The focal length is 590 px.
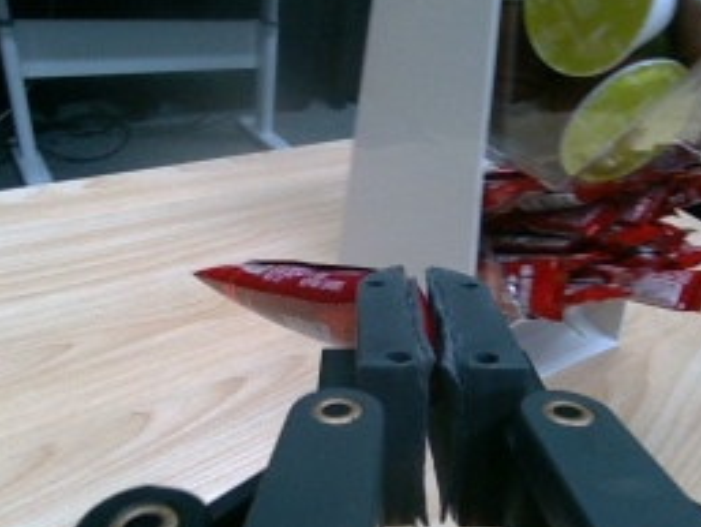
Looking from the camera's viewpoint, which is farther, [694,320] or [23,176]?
[23,176]

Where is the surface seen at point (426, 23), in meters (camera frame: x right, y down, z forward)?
(0.033, -0.105, 0.262)

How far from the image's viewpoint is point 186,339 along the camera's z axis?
0.33 m

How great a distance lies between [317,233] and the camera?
17.02 inches

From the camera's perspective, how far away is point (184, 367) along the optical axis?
0.31 m

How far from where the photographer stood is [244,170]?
1.621ft

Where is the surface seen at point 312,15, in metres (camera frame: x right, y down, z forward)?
(-0.140, -0.913, 2.210)

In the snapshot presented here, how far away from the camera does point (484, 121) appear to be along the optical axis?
246 mm

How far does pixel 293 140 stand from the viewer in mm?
2143

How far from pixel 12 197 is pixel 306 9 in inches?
78.13

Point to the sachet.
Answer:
(290, 288)

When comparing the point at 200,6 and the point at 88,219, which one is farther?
the point at 200,6

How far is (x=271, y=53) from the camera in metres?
1.91

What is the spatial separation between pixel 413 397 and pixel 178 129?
2072 mm

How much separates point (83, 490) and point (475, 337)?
0.22 m

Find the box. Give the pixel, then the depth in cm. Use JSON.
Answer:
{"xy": [421, 107], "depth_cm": 27.7}

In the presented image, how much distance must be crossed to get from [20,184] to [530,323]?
1.60m

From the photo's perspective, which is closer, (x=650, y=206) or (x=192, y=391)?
(x=650, y=206)

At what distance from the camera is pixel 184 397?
292 mm
